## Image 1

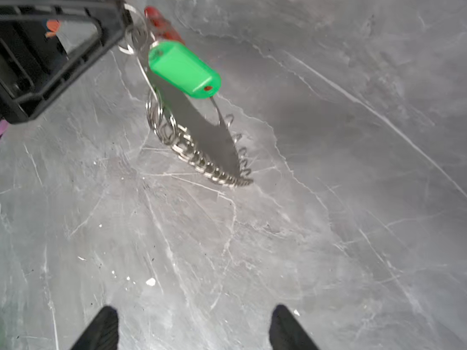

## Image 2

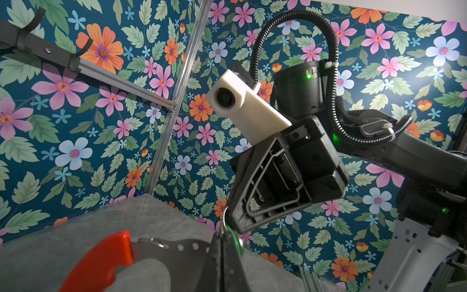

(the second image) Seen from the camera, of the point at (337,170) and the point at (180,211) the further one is the point at (180,211).
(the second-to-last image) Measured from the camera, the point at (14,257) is 0.44 m away.
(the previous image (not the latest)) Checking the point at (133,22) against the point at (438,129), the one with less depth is the point at (133,22).
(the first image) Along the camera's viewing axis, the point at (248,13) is 0.45 m out.
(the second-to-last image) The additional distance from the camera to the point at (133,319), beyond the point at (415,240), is 0.05 m.
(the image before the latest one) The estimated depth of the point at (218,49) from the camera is 0.45 m.
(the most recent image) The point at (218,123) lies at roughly 0.73 m from the camera.
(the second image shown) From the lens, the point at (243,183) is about 0.13 m away.
